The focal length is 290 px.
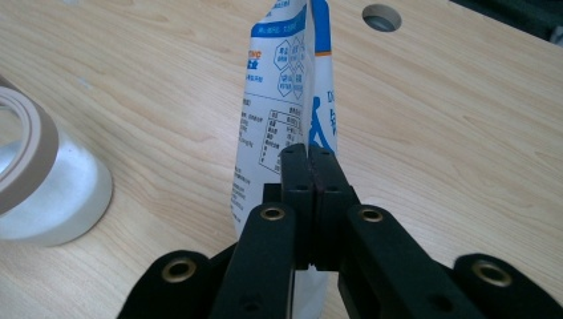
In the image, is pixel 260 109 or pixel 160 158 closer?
pixel 260 109

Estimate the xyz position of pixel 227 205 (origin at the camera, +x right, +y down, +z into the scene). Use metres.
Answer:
(-0.044, 0.038, 0.241)

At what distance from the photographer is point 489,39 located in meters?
0.348

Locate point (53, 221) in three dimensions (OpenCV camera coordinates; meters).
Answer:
(-0.151, 0.041, 0.191)

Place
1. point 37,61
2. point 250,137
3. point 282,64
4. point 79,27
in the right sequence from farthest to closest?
point 79,27, point 37,61, point 250,137, point 282,64

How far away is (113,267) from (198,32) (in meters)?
0.248

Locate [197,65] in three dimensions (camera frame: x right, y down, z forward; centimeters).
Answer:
(-8.7, -9.7, 30.0)

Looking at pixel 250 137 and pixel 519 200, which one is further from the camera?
pixel 519 200

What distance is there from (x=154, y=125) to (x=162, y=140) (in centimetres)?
1.8

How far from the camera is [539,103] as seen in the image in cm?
31.2

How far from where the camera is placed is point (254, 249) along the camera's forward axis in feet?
0.200

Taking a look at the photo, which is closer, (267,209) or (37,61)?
(267,209)

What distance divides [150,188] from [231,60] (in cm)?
15.5

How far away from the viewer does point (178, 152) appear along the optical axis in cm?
25.8

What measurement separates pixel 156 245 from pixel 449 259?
0.236 metres

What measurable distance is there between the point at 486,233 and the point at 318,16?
24.4 cm

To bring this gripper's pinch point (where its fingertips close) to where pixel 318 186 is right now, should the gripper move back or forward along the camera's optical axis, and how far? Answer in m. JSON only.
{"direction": "back", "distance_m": 0.029}

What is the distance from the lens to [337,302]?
21.6 centimetres

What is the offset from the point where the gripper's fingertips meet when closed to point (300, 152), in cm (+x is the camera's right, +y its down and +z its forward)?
(-0.1, -0.9, 0.3)

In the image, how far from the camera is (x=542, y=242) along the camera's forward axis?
0.812ft

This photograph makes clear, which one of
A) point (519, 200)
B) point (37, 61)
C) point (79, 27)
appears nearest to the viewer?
point (519, 200)

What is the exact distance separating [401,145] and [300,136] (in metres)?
0.173

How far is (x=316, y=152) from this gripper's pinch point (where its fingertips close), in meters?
0.011

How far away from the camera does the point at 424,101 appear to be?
302 mm

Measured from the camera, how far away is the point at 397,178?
26.3 centimetres

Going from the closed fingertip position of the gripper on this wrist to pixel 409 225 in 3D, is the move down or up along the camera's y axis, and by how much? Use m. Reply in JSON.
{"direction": "down", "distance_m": 0.050}

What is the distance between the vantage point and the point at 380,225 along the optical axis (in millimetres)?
69
